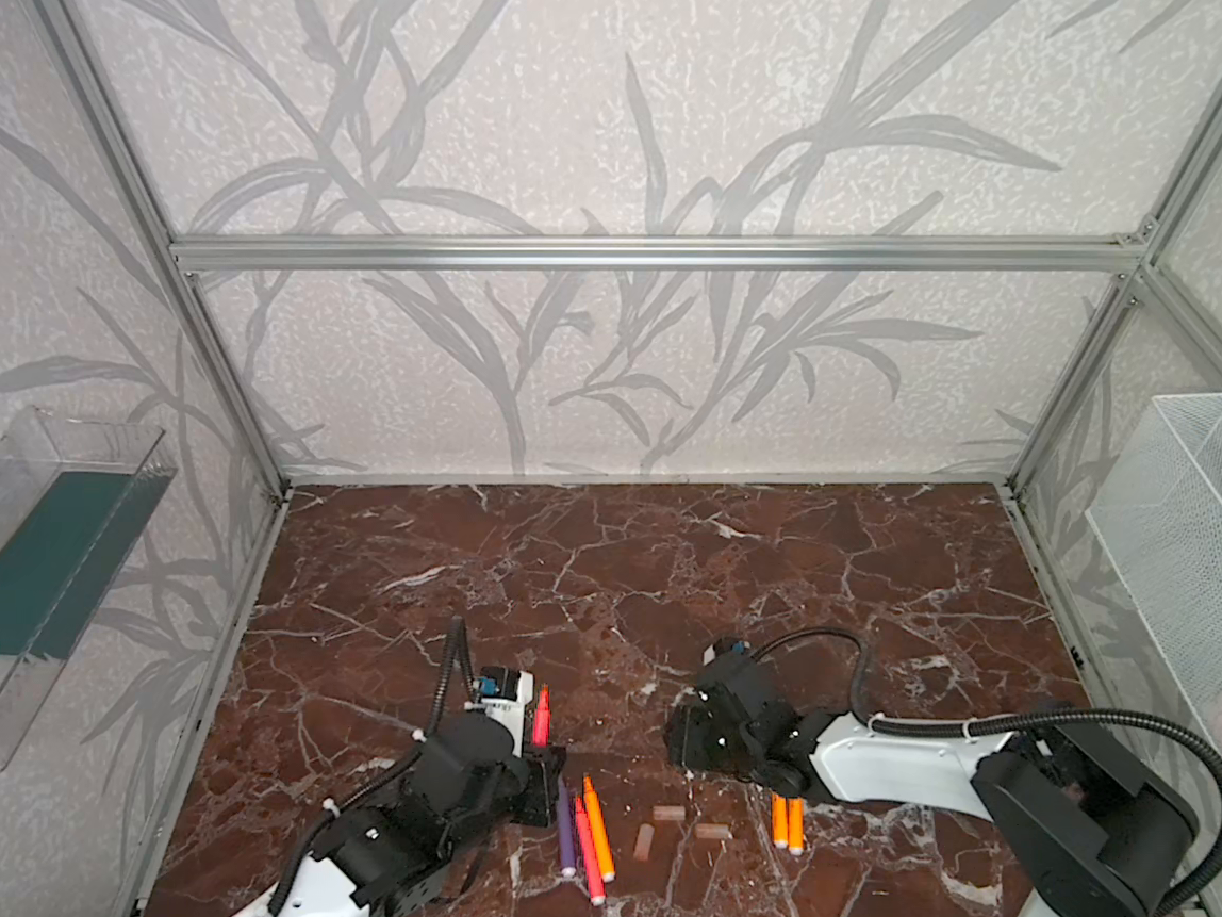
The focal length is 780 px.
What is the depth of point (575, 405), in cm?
117.6
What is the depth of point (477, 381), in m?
1.139
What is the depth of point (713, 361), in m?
1.121
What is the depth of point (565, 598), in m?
1.100
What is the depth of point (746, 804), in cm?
90.9
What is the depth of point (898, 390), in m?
1.162
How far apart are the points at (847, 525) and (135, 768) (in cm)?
100.3
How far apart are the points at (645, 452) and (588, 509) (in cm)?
13.6
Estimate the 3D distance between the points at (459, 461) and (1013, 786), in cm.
96.5
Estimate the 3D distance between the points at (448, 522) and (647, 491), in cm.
31.2
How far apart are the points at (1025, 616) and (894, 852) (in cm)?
41.1
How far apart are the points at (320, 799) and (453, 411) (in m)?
0.573
